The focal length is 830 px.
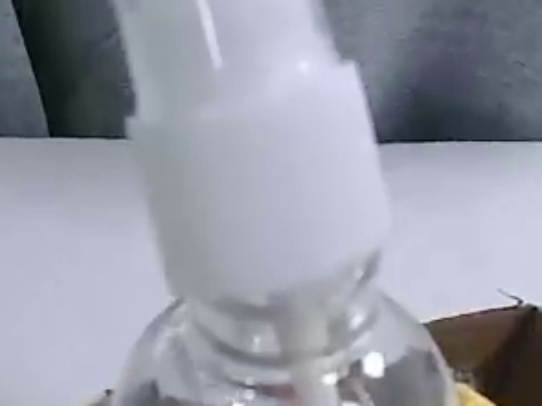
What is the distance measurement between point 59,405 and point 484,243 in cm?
18.9

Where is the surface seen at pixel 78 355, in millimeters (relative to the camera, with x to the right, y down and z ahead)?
(-72, 57, 305)

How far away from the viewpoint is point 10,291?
0.32 metres

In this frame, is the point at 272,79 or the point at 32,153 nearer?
the point at 272,79

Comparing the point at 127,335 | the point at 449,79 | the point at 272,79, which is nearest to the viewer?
the point at 272,79

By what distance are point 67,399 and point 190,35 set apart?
24.3 centimetres

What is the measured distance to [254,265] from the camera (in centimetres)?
7.6

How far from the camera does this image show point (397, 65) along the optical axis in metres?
0.43

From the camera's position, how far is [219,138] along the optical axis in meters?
0.07

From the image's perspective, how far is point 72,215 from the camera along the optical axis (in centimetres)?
36.6

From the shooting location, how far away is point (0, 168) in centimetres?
38.5

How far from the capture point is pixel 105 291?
13.13 inches

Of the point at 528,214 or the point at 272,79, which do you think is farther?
the point at 528,214

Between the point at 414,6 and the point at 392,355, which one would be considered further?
the point at 414,6

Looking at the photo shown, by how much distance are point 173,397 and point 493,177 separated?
0.34 m

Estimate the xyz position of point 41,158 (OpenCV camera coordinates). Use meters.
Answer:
(-0.109, -0.021, 0.394)

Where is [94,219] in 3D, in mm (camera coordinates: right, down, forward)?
(-78, 7, 366)

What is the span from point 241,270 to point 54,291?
0.27 m

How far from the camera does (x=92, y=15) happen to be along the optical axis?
1.374ft

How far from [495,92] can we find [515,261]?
4.68 inches

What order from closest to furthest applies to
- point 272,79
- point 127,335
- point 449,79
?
1. point 272,79
2. point 127,335
3. point 449,79

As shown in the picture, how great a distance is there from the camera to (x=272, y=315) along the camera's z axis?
8.0 cm
